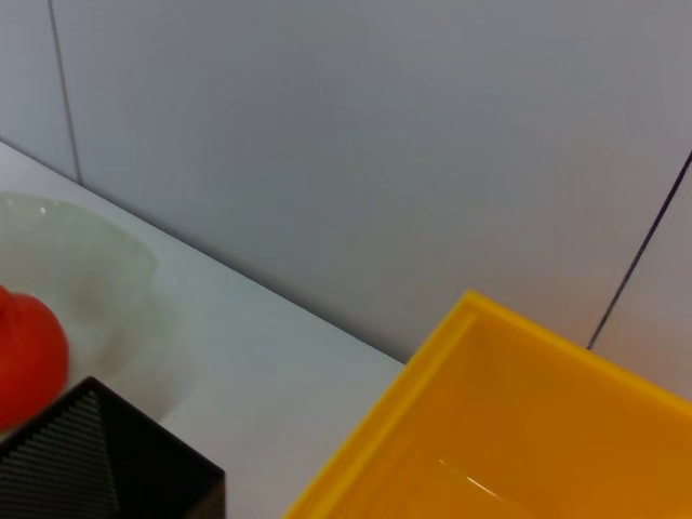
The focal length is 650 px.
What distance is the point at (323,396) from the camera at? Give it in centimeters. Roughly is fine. ~41 centimeters
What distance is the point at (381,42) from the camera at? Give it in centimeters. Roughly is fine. ~33 centimeters
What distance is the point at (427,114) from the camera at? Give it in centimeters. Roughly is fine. ~34 centimeters
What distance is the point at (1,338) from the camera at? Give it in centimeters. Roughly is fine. ~35 centimeters
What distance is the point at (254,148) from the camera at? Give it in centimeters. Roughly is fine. ~41 centimeters
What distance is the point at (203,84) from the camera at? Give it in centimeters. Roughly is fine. ~41 centimeters
